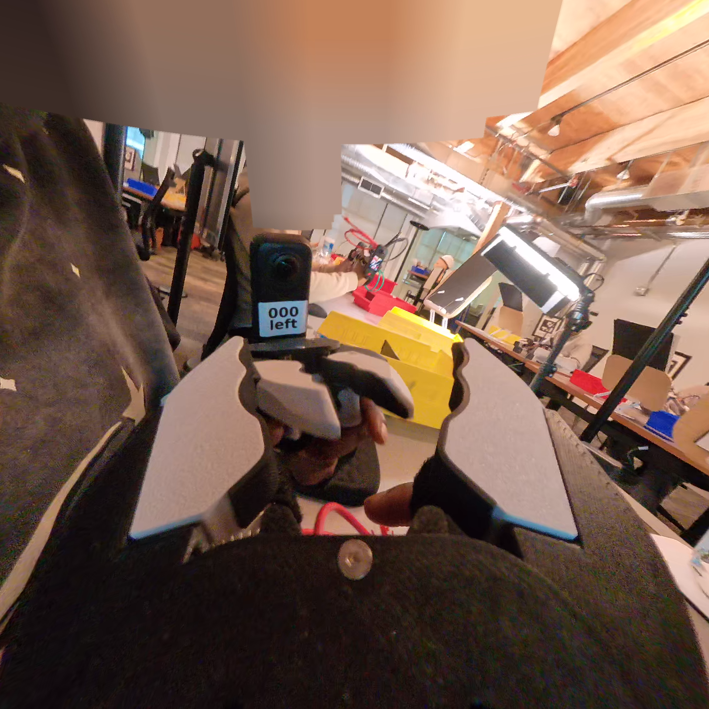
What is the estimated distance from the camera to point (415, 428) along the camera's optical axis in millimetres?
510

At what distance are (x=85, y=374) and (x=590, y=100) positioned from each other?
494.3 cm

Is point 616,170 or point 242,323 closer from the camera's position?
point 242,323

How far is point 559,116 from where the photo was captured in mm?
3632

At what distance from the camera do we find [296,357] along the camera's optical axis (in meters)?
0.207

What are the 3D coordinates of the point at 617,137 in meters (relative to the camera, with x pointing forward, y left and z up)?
(3.470, -3.069, 2.526)

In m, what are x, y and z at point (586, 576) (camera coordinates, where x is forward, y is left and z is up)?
(0.052, -0.040, -0.039)

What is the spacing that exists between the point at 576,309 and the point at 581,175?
211.95 inches

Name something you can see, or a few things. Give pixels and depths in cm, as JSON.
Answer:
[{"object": "desk lamp", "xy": [529, 276], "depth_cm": 83.8}]

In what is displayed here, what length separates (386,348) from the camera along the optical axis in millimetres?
638

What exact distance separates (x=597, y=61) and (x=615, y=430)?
296.8cm

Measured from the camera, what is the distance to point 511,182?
4.620 m

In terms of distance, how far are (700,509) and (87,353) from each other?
4.117 meters

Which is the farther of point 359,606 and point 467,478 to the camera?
point 467,478

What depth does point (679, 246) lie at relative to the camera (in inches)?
167.38

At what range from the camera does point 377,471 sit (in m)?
0.340

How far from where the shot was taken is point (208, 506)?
0.061 meters
